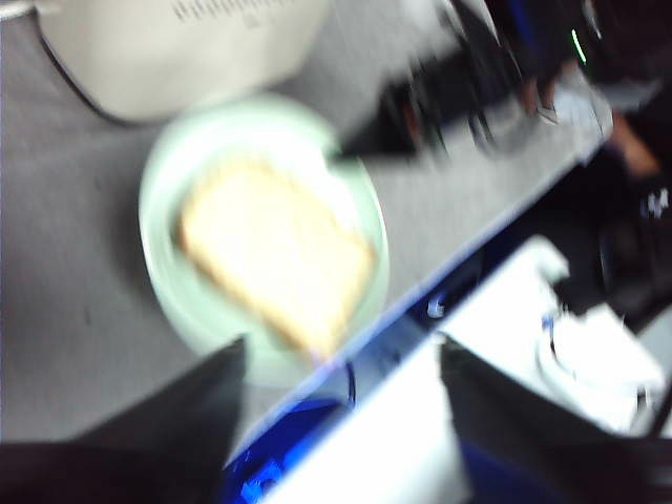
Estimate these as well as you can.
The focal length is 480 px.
What's the left-right separation from the fingertips to the bread @ 274,247? Round it.
Answer:
left by 5 cm
Please estimate how far the bread @ 274,247 lies ahead of the gripper tips along its pointing axis. Round it.
Answer:
19 cm
